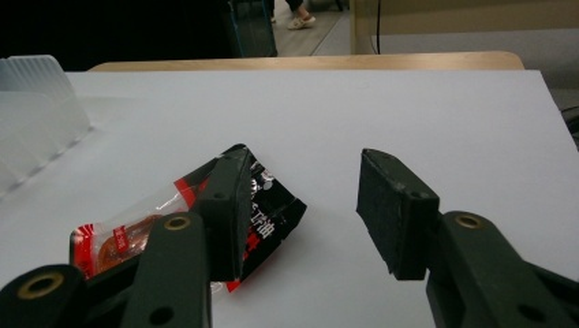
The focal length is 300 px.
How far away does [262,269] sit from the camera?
0.190m

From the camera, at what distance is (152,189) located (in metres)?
0.271

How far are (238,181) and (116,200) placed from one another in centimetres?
23.4

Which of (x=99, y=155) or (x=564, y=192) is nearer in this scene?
(x=564, y=192)

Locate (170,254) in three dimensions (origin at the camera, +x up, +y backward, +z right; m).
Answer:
(-0.019, -0.061, -0.025)

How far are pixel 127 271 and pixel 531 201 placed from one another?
232mm

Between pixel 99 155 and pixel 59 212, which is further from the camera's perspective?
pixel 99 155

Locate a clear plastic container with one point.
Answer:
(33,123)

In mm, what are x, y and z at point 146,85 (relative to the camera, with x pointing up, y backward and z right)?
(125, -473, -227)

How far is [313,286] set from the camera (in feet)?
0.577

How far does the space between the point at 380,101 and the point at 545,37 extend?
185.2 cm

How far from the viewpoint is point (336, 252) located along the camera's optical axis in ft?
0.625

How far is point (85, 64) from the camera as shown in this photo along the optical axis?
1225 mm

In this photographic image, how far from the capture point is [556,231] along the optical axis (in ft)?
0.570

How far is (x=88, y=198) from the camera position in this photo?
0.277 m

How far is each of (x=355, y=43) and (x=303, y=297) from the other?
1.500m

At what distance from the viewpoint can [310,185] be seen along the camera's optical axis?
0.241m

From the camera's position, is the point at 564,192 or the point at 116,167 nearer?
the point at 564,192
